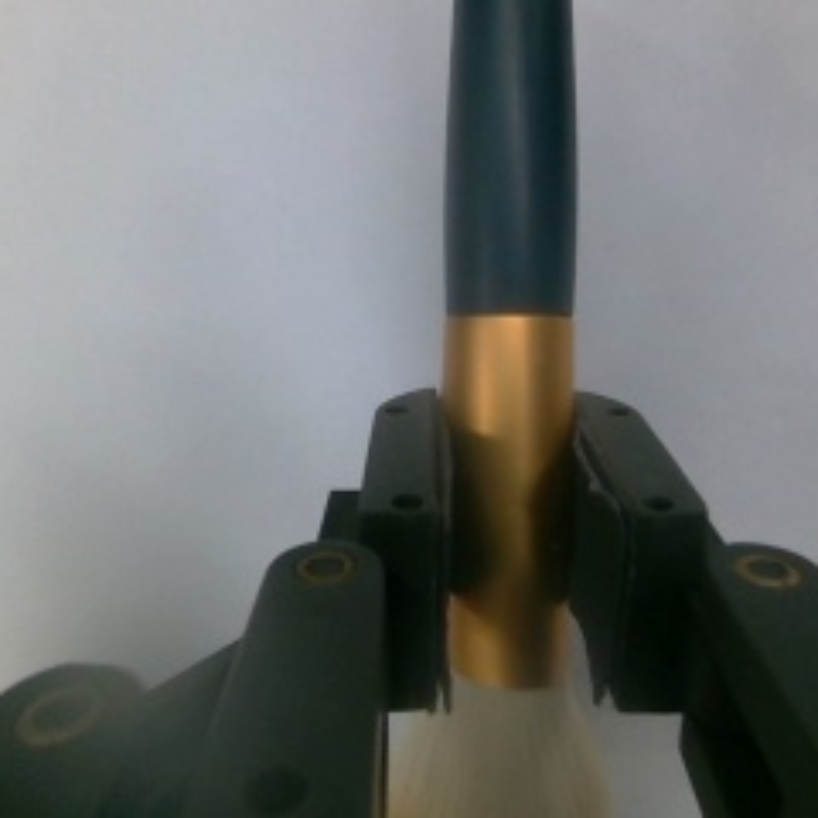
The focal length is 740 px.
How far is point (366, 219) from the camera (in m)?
0.150
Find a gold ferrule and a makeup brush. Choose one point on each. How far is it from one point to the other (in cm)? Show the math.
Gold ferrule: at (509, 349), depth ≈ 7.6 cm
Makeup brush: at (499, 758), depth ≈ 8.5 cm
Offset across the image ≈ 4.6 cm
Depth offset = 8.5 − 7.6 = 0.9 cm
Straight-line distance = √(offset across the image² + depth offset²) = √(4.6² + 0.9²) = 4.7 cm
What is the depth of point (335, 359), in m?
0.149
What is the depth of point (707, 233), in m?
0.140
